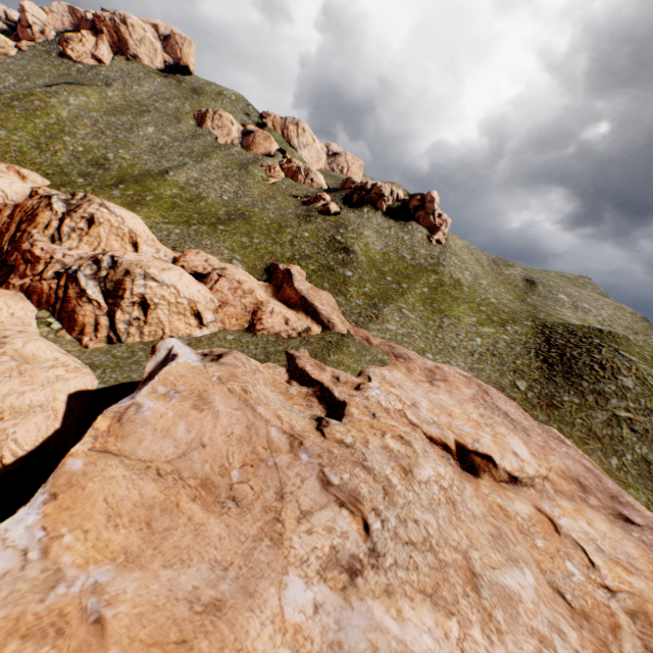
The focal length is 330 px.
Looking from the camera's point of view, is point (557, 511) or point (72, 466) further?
point (557, 511)

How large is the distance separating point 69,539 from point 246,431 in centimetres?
820

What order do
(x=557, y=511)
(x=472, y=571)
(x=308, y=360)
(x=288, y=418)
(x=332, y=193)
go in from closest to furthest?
(x=472, y=571) < (x=288, y=418) < (x=557, y=511) < (x=308, y=360) < (x=332, y=193)

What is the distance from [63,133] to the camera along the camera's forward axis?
66250 millimetres

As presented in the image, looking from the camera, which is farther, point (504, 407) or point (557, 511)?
point (504, 407)

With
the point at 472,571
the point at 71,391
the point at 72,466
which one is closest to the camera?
the point at 72,466

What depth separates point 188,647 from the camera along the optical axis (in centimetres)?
905

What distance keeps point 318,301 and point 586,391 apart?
30161 millimetres

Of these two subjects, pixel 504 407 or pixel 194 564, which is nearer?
pixel 194 564

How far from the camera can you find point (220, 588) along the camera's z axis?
10922 millimetres

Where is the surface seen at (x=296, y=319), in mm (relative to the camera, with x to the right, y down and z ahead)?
(-3336, -735, 36188)

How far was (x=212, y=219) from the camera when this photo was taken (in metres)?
57.0

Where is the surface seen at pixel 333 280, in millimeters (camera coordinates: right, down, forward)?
(967, -6767, 47594)

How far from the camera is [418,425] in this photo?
2416cm

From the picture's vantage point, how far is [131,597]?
32.8 ft

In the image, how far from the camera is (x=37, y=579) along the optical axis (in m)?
9.97

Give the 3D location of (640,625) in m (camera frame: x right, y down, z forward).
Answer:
(14.69, 14.02, 15.29)

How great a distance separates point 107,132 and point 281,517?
90.3 meters

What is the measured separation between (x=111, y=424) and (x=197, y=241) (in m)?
38.6

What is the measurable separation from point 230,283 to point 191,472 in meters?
26.1

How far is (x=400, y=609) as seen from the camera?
1187 centimetres

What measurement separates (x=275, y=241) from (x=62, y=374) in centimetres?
3792

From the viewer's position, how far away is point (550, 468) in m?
24.2
